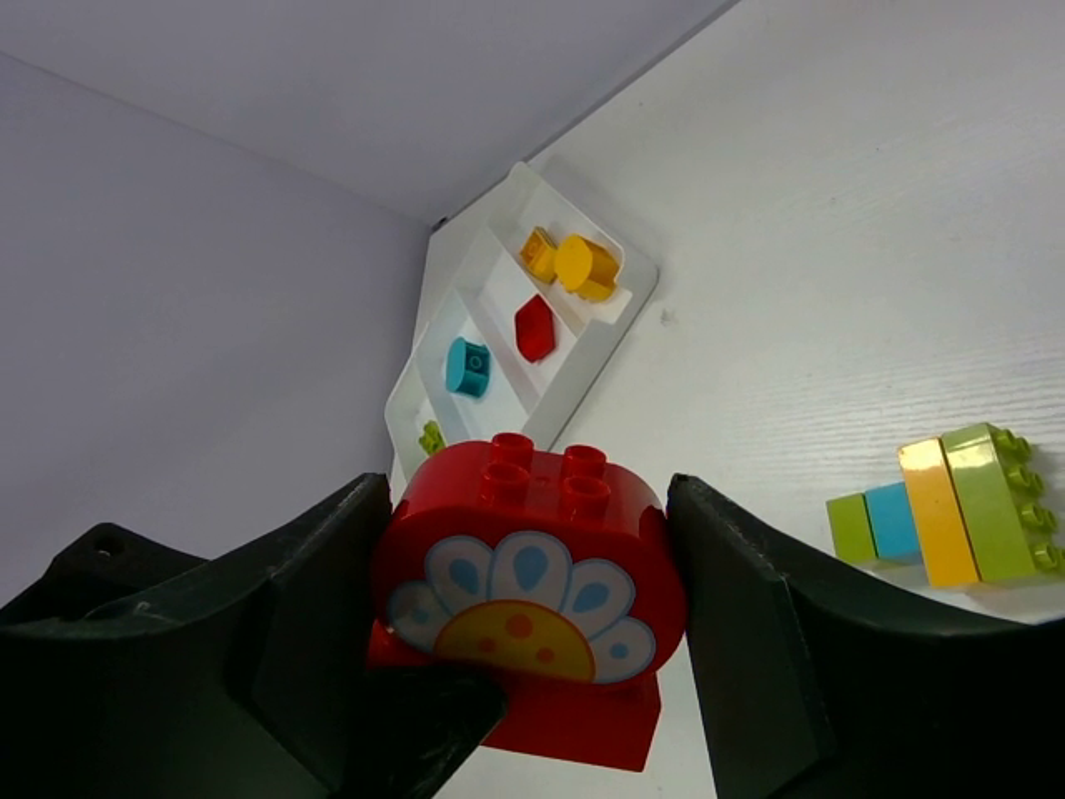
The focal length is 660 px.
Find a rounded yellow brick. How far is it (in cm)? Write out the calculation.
Location: (586, 270)
Opposite edges: (575, 291), (598, 245)
Apparent size = sqrt((598 - 575)^2 + (291 - 245)^2) = 51 px
Real size: about 4.3 cm
Distance = focal length * real size / apparent size = 660 * 4.3 / 51 = 55.6 cm
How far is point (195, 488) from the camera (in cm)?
75.7
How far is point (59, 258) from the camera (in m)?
0.714
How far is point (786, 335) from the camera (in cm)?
40.3
